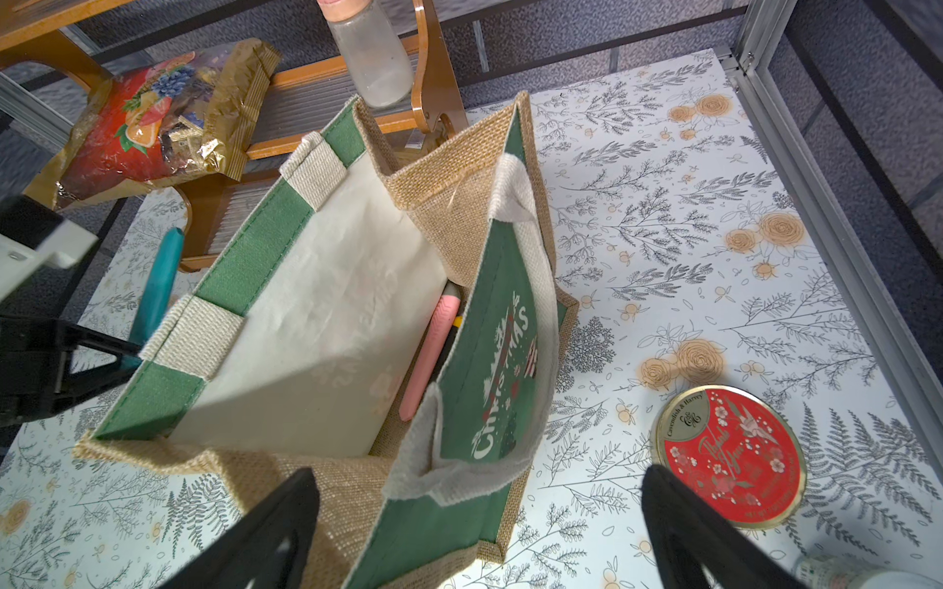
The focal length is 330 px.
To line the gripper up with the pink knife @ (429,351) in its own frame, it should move 0.06 metres left and 0.14 metres down.
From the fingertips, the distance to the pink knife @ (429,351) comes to 0.29 metres.
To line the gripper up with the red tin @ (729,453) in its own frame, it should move 0.20 metres right and 0.13 metres down.
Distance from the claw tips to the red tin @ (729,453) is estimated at 0.27 metres.
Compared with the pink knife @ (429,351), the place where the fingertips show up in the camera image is lower.
